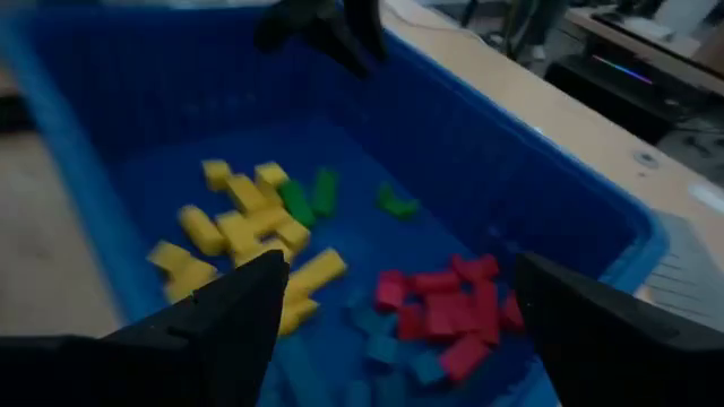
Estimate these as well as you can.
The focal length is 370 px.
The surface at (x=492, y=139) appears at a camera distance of 46.1 centimeters.
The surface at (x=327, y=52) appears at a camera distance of 38.0 centimeters.
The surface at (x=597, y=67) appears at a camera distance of 190.7 centimeters.
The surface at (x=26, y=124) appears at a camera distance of 52.0 centimeters.
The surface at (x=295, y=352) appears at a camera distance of 37.4 centimeters.
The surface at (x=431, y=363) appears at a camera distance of 38.9 centimeters.
